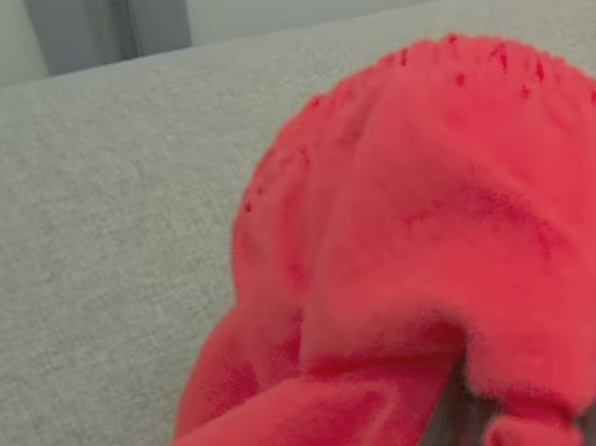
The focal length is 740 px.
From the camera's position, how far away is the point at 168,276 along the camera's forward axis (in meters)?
0.279

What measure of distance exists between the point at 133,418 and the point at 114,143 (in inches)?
4.98

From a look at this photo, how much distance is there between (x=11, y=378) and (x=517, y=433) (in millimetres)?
211

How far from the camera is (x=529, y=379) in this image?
0.077m

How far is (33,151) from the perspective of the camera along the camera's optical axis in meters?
0.329

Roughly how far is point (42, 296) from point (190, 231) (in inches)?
2.02

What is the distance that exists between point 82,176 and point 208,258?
6.3cm

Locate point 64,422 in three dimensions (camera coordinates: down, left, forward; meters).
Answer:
(0.060, 0.067, 0.243)

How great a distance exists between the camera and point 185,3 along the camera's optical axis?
0.650 meters

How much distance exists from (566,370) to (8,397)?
0.210 m

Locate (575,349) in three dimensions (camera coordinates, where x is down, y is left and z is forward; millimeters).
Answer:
(14, -31, 79)

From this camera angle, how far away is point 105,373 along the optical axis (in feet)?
0.833

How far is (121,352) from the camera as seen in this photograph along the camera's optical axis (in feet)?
0.850

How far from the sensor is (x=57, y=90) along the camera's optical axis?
0.359 metres

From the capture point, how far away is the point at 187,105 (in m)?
0.346

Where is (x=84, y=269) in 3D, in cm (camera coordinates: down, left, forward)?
(1.7, 6.9, 28.3)

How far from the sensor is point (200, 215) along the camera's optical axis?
0.299m
